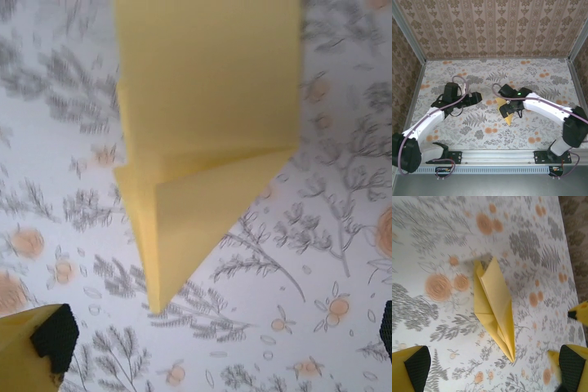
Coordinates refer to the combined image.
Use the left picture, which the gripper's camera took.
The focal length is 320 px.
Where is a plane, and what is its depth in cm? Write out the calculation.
Pixel: (207, 122)
Opposite edges: (127, 156), (289, 156)
Size in the image = 289 - 127 = 162 px
Real size ≈ 9.6 cm
Distance from the camera = focal length × real size / size in the image = 320 × 9.6 / 162 = 19.0 cm
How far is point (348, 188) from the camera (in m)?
0.20
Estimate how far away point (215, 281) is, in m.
0.20
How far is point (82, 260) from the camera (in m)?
0.19
